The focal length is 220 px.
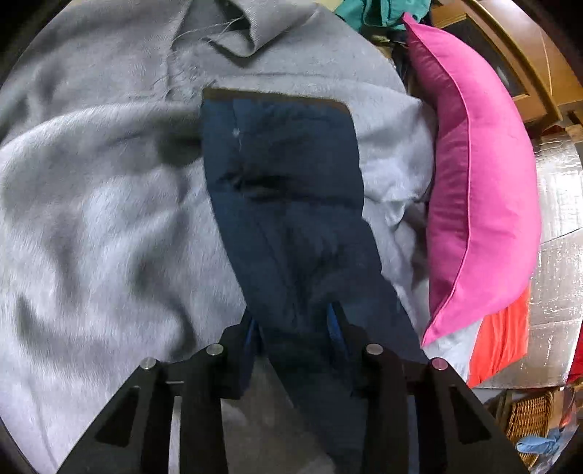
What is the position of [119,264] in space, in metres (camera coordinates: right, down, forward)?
(-0.081, 0.007, 0.083)

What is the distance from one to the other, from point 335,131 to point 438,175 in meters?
0.151

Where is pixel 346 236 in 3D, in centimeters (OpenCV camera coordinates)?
(3.4, -0.9, 13.6)

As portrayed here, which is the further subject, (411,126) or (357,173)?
(411,126)

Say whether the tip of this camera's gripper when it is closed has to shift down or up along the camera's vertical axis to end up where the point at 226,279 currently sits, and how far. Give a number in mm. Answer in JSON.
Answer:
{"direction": "up", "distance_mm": 20}

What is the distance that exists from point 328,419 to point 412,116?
11.13 inches

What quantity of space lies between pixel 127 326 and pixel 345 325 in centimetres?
9.9

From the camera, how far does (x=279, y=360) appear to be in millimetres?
105

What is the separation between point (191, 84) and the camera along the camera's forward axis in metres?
0.104

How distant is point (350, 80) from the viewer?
159 mm

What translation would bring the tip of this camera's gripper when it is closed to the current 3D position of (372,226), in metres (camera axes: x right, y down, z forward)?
(0.078, -0.058, 0.073)

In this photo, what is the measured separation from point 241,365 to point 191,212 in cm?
8.1

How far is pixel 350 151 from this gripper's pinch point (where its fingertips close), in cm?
11.6

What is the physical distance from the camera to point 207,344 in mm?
93

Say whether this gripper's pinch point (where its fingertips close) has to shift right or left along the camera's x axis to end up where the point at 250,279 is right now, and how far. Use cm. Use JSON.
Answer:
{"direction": "left", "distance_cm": 2.0}

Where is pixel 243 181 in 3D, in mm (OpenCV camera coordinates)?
(-26, -39, 119)

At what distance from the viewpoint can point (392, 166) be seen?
226 millimetres

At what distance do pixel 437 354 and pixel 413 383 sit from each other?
32.5 centimetres

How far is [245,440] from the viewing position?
8.7 cm

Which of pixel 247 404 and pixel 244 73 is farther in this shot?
pixel 244 73

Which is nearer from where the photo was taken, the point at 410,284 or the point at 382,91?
the point at 382,91

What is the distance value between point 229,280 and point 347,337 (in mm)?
65

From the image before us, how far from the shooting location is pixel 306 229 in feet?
0.413

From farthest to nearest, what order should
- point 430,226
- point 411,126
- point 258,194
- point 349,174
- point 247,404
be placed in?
point 430,226 > point 411,126 > point 349,174 > point 258,194 > point 247,404

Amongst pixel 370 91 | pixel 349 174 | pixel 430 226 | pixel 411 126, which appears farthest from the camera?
pixel 430 226

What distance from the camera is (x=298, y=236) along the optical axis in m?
0.124

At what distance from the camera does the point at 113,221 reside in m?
0.083
